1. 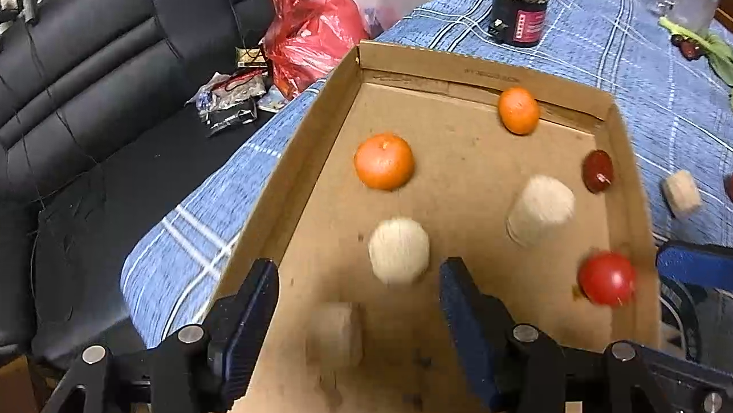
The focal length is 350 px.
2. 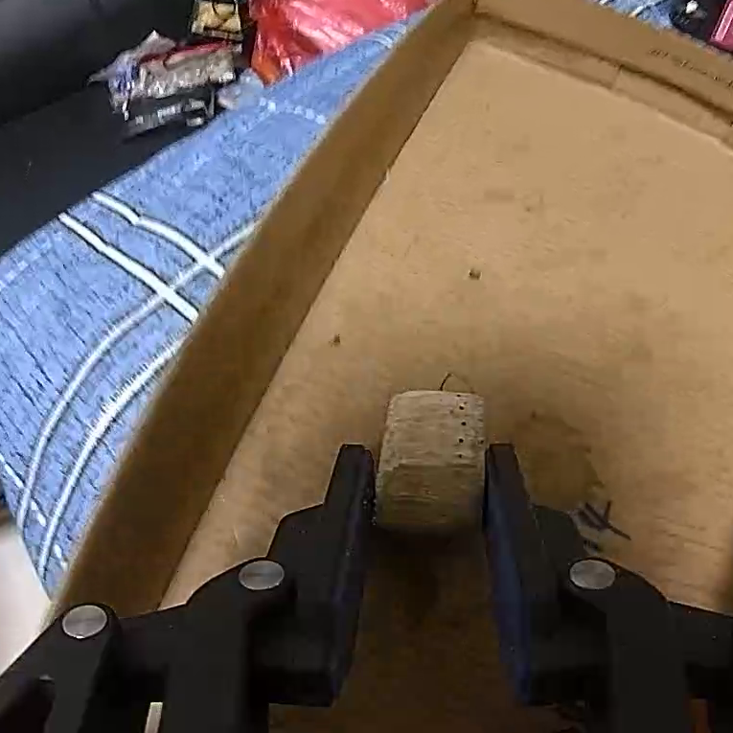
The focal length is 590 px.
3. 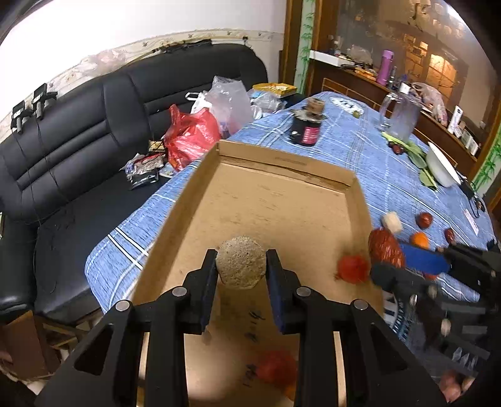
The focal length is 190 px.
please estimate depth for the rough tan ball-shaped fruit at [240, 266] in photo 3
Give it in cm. Approximately 10.2 cm
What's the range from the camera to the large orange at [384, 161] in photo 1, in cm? Approximately 19.4 cm
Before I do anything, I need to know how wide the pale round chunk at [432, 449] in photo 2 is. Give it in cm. Approximately 2.0 cm
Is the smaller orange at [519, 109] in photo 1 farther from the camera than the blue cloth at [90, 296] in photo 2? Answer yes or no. Yes
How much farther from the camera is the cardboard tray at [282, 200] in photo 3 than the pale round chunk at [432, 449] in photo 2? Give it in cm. 12.9 cm
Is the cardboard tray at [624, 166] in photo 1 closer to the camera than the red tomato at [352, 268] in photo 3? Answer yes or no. No
